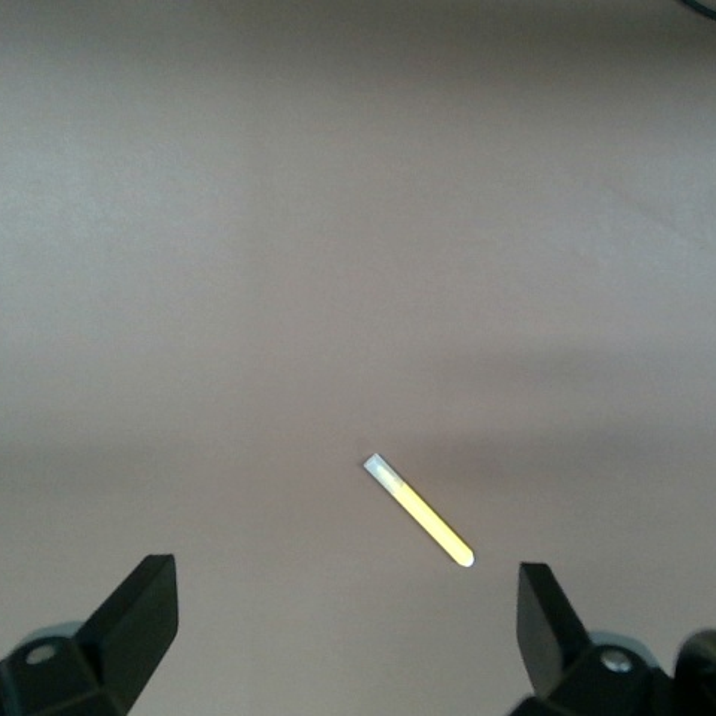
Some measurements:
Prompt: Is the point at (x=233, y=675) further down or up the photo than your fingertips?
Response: Down

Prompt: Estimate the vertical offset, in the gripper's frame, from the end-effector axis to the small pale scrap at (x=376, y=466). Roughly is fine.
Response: Down by 7 centimeters

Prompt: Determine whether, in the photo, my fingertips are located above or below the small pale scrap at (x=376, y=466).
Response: Below

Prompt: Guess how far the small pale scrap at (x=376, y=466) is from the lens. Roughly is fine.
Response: About 49 centimeters

